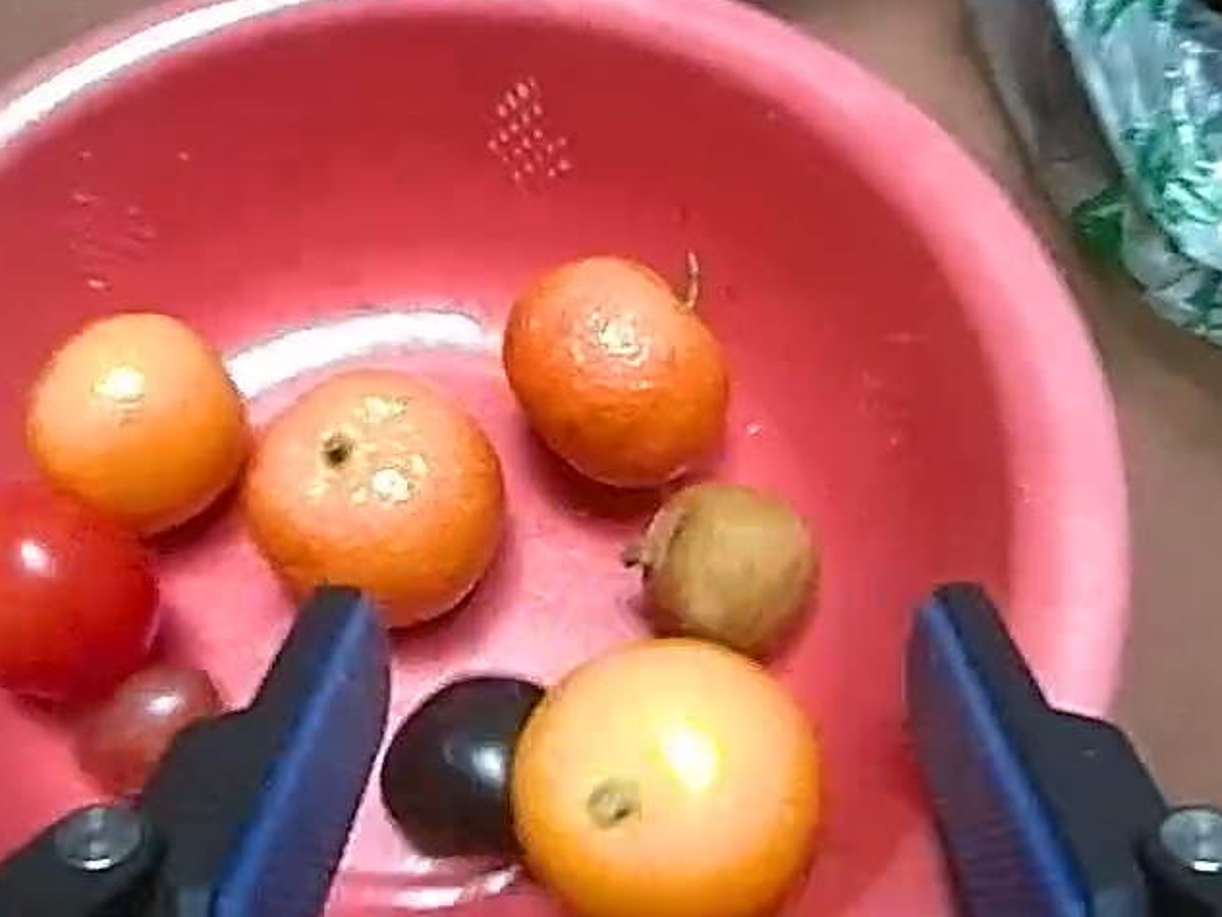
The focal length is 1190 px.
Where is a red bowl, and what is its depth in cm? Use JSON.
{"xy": [323, 161], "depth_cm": 20.9}
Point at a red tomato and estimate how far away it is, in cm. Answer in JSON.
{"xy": [55, 605], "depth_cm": 15.6}
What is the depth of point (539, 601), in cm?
18.7
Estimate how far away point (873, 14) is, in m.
0.28
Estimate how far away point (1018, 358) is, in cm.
15.1
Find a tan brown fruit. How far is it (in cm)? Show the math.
Pixel: (730, 570)
Opposite edges: (634, 543), (815, 585)
Apparent size = √((815 − 634)² + (585 − 543)²) = 186 px
Real size ≈ 2.7 cm
Distance from the camera = focal length × real size / apparent size = 1190 × 2.7 / 186 = 17.3 cm
